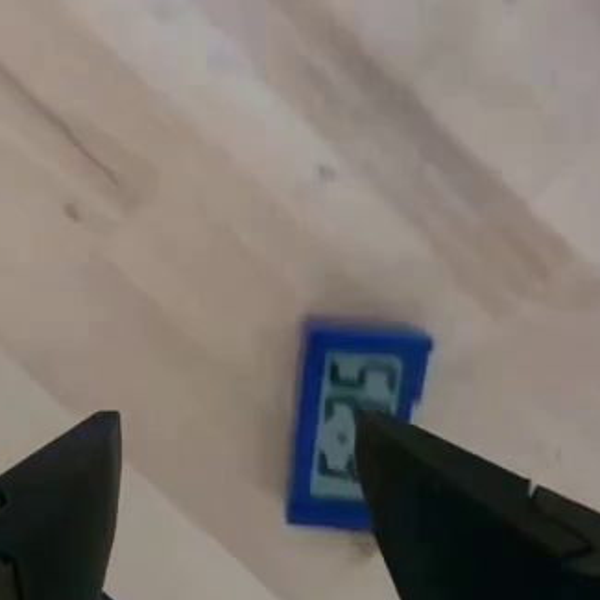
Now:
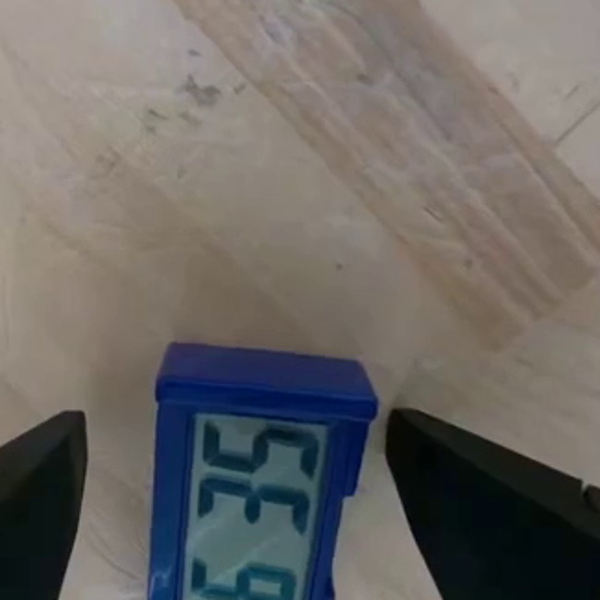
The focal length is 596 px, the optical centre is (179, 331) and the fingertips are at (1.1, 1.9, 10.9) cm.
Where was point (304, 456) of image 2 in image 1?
[388, 379]
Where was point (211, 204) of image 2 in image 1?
[333, 233]
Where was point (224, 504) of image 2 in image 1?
[340, 412]
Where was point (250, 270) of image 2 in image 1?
[354, 270]
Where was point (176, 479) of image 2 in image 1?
[313, 394]
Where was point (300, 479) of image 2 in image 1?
[385, 393]
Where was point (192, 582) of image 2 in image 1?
[318, 466]
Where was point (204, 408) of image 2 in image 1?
[330, 351]
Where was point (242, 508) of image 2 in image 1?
[351, 414]
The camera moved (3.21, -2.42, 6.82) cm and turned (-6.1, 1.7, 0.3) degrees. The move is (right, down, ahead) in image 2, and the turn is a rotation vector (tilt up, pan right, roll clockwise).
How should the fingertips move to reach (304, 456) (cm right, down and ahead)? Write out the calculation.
Match in image 1: (388, 379)
Lens distortion: small
With the camera's turn undone = (388, 379) rotated by (6.1, -1.7, -0.3) degrees = (368, 314)
Parallax in y = 314 - 456 = -142 px
Pixels from centre = 314 - 331 = -17 px
Depth = (focal length * move down - pixels from centre * move ahead) / parallax = (596 * (-2.42) - (-17) * 6.82) / (-142) = (-1442.32 - (-115.94)) / (-142) = -1326.38 / (-142) = 9.3 cm
Right of the camera = (x - centre x) * depth / focal length = (304 - 179) * 9.3 / 596 = 2.0 cm
Down from the camera = (y - centre y) * depth / focal length = (456 - 331) * 9.3 / 596 = 2.0 cm
From the fingertips = (right, down, depth) - fingertips = (2.0, 2.0, 9.3) - (1.1, 1.9, 10.9) = (0.9, 0.1, -1.6) cm
Between the fingers? yes
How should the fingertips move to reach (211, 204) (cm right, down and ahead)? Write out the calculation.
Match in image 1: (333, 233)
Lens distortion: small
With the camera's turn undone = (333, 233) rotated by (6.1, -1.7, -0.3) degrees = (317, 167)
Parallax in x = 317 - 211 = 106 px
Pixels from centre = 317 - 179 = 138 px
Depth = (focal length * move right - pixels from centre * move ahead) / parallax = (596 * 3.21 - 138 * 6.82) / 106 = (1913.16 - 941.16) / 106 = 972 / 106 = 9.2 cm
Right of the camera = (x - centre x) * depth / focal length = (211 - 179) * 9.2 / 596 = 0.5 cm
Down from the camera = (y - centre y) * depth / focal length = (204 - 331) * 9.2 / 596 = -2.0 cm
From the fingertips = (right, down, depth) - fingertips = (0.5, -2.0, 9.2) - (1.1, 1.9, 10.9) = (-0.6, -3.9, -1.7) cm
Between the fingers? no
